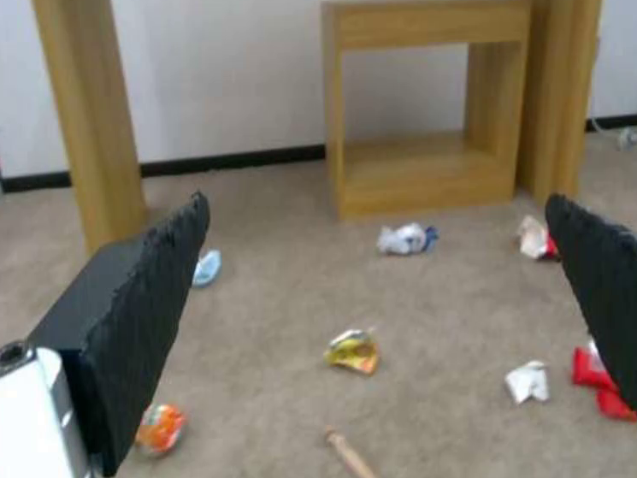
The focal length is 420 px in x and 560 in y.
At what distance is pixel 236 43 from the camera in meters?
1.544

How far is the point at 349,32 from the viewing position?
1099 mm

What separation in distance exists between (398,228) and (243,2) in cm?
86.9

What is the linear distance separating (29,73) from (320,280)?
1.256 metres

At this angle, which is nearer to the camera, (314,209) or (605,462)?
(605,462)

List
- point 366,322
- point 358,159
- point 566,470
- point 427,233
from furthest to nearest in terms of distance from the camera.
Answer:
1. point 358,159
2. point 427,233
3. point 366,322
4. point 566,470

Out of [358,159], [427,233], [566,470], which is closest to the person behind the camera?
[566,470]

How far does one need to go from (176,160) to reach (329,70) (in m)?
0.725

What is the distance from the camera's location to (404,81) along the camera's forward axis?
5.308 feet

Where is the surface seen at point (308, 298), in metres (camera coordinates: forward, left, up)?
(0.978, 0.021, -0.103)

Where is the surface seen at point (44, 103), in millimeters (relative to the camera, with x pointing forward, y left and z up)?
(1549, 1001, 376)

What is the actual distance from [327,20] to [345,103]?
42.1cm

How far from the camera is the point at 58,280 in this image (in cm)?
112.8

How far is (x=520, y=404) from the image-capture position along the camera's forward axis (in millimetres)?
696

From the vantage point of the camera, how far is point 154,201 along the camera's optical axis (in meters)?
1.487

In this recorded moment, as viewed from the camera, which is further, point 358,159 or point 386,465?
point 358,159

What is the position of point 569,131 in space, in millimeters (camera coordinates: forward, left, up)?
(1093, -709, 227)

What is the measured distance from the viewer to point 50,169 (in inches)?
63.69

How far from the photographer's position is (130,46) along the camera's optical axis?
152.4 cm

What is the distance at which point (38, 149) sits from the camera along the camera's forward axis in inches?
62.65

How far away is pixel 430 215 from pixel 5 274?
1.201 m

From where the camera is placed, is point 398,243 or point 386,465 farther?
point 398,243

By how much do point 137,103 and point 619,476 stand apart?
164.1 cm
